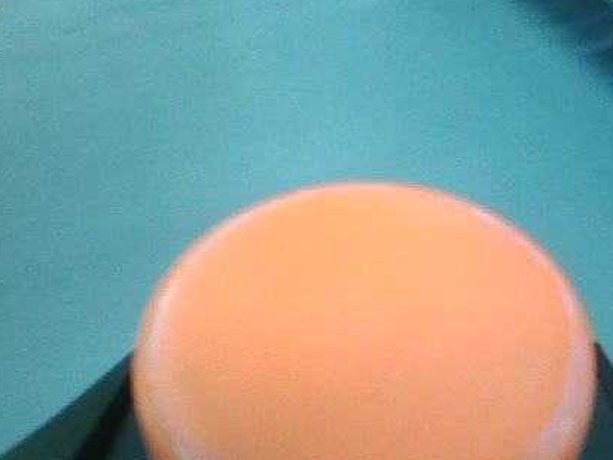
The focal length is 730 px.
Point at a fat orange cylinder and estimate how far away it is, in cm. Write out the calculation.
Position in the image: (365, 352)
Opposite edges: (133, 378), (595, 378)
Span in the image = 595 − 133 = 462 px
Actual span ≈ 4.9 cm
Depth = focal length × actual span / span in the image = 730 × 4.9 / 462 = 7.7 cm
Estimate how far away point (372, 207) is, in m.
0.10
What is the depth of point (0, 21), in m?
2.19
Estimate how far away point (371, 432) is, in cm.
7.2
